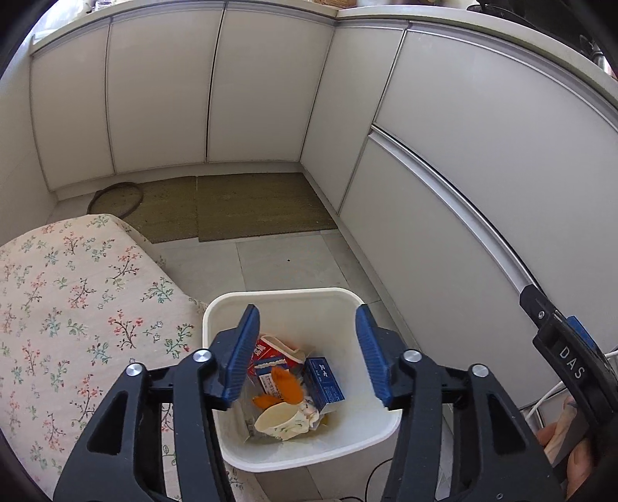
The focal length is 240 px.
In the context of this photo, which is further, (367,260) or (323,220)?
(323,220)

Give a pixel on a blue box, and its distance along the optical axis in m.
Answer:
(324, 380), 0.382 m

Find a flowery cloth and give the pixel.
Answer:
[69, 309]

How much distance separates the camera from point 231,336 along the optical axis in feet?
0.301

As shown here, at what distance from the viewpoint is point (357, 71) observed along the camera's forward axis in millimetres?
549

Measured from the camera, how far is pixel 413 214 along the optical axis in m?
0.483

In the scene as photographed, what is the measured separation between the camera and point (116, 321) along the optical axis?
223 mm

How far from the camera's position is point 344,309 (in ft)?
1.156

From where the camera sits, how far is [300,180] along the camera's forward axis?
3.419 ft

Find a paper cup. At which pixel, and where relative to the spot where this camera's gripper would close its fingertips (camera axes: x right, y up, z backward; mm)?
(281, 420), offset (-45, -248, -196)

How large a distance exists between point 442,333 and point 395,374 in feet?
1.505

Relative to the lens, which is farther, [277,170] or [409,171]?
[277,170]

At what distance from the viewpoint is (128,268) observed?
0.936ft

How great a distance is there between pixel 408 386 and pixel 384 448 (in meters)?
0.543

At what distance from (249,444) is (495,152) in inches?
25.92

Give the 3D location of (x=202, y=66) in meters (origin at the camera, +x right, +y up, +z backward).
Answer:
(-0.354, 0.616, -0.550)

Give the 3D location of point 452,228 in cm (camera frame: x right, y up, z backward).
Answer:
(27.3, 4.5, -39.5)

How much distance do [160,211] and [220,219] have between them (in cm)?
23.9

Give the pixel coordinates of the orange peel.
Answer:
(287,387)

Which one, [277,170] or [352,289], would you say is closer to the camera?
[352,289]

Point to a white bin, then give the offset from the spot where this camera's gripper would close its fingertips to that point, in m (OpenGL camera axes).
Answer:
(370, 432), offset (0.082, -0.202, -0.109)

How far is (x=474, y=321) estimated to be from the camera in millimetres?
358
